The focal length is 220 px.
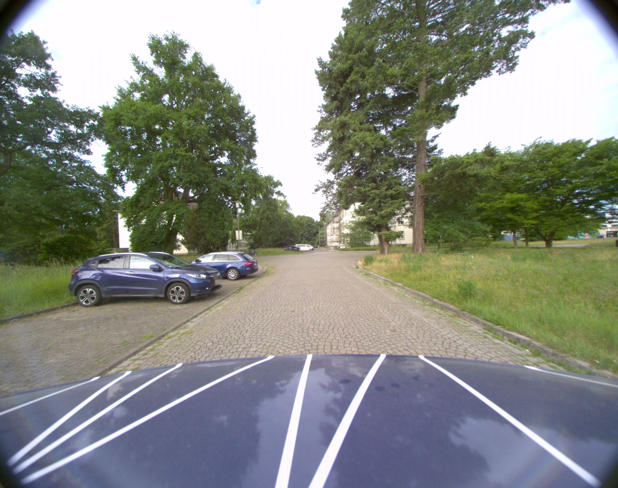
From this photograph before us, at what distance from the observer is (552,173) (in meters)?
19.0

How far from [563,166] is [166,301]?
31.0 m

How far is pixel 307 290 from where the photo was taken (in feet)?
27.1

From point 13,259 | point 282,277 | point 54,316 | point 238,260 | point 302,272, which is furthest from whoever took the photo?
point 13,259

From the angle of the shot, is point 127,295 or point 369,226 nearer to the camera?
point 127,295

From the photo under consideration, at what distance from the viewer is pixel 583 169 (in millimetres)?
20913

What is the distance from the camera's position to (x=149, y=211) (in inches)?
995

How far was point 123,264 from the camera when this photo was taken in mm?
7687

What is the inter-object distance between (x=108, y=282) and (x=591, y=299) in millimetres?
12183

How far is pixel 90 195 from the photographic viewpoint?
52.9ft

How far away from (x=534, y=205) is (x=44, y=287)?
110ft

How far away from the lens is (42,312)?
6.08m

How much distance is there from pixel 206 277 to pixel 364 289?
5527 mm

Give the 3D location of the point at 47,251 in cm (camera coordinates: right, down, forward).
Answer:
(-2634, 51, 2176)

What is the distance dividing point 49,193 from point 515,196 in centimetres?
3886

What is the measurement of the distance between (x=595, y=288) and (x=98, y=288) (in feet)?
43.1

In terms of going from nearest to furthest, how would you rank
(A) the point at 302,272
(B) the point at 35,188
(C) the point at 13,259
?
1. (A) the point at 302,272
2. (B) the point at 35,188
3. (C) the point at 13,259

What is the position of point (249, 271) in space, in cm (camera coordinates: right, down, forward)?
(-311, 130, 1118)

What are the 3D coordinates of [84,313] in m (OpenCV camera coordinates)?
(-6.52, 1.94, 6.26)

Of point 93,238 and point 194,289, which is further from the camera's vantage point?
point 93,238

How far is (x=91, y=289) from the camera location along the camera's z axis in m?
6.30

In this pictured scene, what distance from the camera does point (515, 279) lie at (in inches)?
273

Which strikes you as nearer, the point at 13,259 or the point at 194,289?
the point at 194,289
